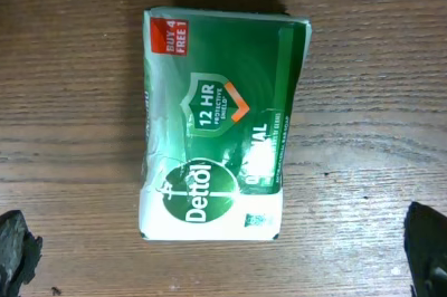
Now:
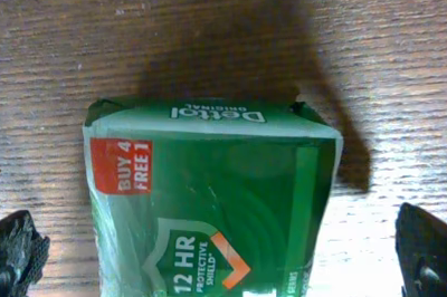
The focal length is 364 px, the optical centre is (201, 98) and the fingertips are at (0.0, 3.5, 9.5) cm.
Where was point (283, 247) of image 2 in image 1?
[271, 95]
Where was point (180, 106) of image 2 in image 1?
[204, 9]
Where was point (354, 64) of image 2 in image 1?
out of view
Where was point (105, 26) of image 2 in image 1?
out of view
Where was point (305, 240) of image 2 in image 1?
[286, 92]
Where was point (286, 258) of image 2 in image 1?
[273, 102]
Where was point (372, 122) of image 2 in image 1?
[339, 32]
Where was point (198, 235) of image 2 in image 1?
[216, 84]
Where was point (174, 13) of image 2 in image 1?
out of view
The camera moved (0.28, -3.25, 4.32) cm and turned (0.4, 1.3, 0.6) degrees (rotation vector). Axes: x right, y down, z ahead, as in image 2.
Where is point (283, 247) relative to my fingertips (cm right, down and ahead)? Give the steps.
Match in image 1: (271, 95)
Lens distortion: small
With the camera's turn undone = (271, 95) rotated by (-0.4, -1.3, -0.6) degrees = (262, 97)
Shift in y = 97 − 247 = -150 px
Pixels from centre = 97 − 98 = -1 px
Depth = (focal length × move down − pixels from centre × move ahead) / shift = (364 × (-3.25) − (-1) × 4.32) / (-150) = (-1183 − (-4.32)) / (-150) = -1178.68 / (-150) = 7.9 cm
Right of the camera = (x − centre x) × depth / focal length = (283 − 201) × 7.9 / 364 = 1.8 cm
Down from the camera = (y − centre y) × depth / focal length = (247 − 98) × 7.9 / 364 = 3.2 cm
From the fingertips = (right, down, depth) − fingertips = (1.8, 3.2, 7.9) − (0.0, 3.5, 9.5) = (1.8, -0.3, -1.6) cm
Is that point where the fingertips would close? yes
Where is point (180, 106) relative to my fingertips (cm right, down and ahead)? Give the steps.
Match in image 1: (204, 9)
Lens distortion: small
With the camera's turn undone = (204, 9) rotated by (-0.4, -1.3, -0.6) degrees = (195, 12)
Shift in y = 12 − 106 = -94 px
Pixels from centre = 12 − 98 = -86 px
Depth = (focal length × move down − pixels from centre × move ahead) / shift = (364 × (-3.25) − (-86) × 4.32) / (-94) = (-1183 − (-371.52)) / (-94) = -811.48 / (-94) = 8.6 cm
Right of the camera = (x − centre x) × depth / focal length = (180 − 201) × 8.6 / 364 = -0.5 cm
Down from the camera = (y − centre y) × depth / focal length = (106 − 98) × 8.6 / 364 = 0.2 cm
From the fingertips = (right, down, depth) − fingertips = (-0.5, 0.2, 8.6) − (0.0, 3.5, 9.5) = (-0.5, -3.3, -0.9) cm
Is that point where the fingertips would close? no
